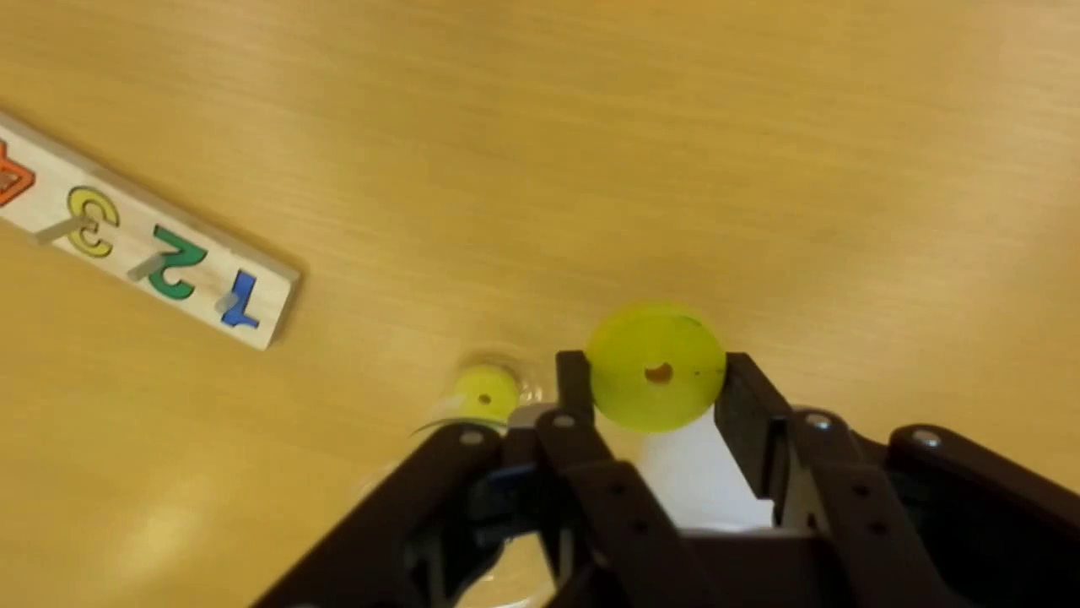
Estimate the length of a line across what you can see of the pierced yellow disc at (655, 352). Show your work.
Physical span ~ 3.4 cm
Endpoints: (648, 304), (667, 429)
Span in the image = sqrt((667 - 648)**2 + (429 - 304)**2) = 126 px
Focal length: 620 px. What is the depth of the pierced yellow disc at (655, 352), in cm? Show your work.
Depth = focal length * physical span / span in the image = 620 * 3.4 / 126 = 16.7 cm
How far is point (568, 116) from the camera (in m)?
0.274
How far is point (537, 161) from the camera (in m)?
0.286
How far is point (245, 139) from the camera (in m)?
0.300
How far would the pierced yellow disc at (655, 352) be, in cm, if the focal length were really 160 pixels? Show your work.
Depth = focal length * physical span / span in the image = 160 * 3.4 / 126 = 4.3 cm
